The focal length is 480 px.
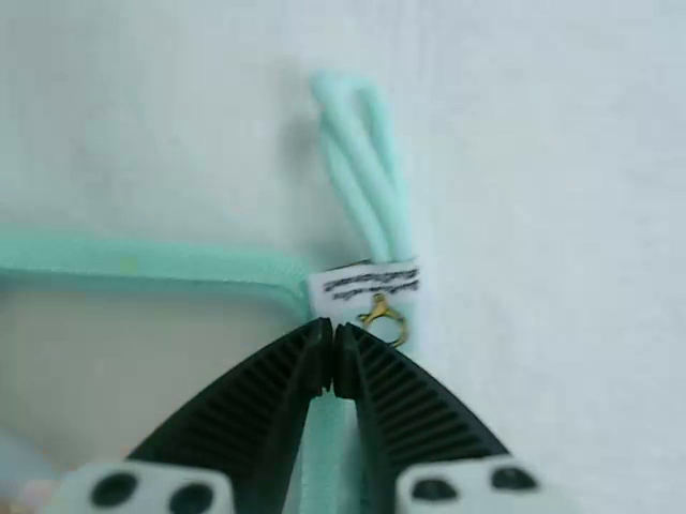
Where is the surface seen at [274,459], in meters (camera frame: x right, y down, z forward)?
(-0.015, 0.039, 0.093)

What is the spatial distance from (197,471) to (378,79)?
12.4cm

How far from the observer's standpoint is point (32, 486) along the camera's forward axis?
0.494 ft

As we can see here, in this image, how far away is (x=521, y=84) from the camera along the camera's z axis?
0.16m

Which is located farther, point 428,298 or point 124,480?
point 428,298

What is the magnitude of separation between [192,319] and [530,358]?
111 millimetres

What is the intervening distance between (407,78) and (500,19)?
0.114ft

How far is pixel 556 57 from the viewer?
15.5 cm

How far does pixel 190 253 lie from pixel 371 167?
65 mm

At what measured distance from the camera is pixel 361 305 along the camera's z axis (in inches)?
5.53

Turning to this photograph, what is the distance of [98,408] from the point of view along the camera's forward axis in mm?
159

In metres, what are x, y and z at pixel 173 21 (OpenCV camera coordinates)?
(-0.057, -0.075, 0.154)

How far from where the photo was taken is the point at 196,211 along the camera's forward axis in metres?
0.16

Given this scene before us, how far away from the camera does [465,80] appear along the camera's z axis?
0.510 ft

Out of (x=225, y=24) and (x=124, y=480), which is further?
(x=225, y=24)

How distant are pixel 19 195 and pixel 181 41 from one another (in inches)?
2.83

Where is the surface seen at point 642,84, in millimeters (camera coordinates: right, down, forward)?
(93, -56, 156)

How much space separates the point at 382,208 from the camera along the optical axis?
144mm

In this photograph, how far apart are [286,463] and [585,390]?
0.11m

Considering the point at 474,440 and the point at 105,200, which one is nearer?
the point at 474,440

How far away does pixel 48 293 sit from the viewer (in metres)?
0.16
